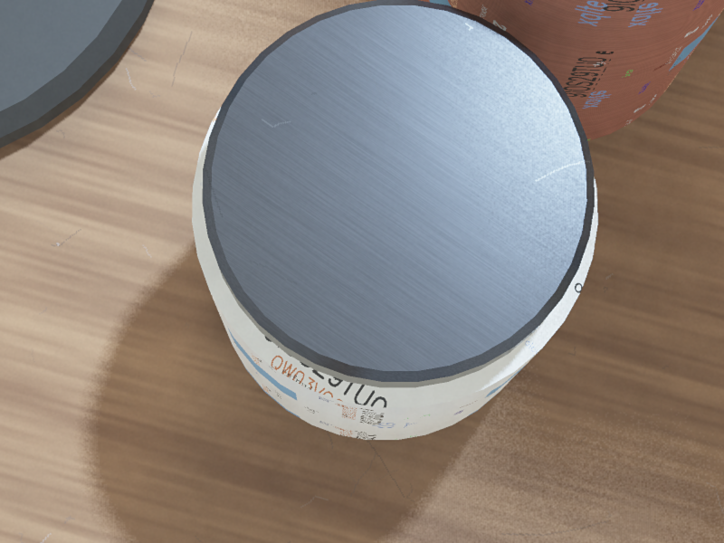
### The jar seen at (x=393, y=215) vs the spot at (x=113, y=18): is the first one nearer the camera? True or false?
true

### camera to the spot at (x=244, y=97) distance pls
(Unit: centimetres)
34.4

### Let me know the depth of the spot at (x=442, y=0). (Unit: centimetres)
40.2

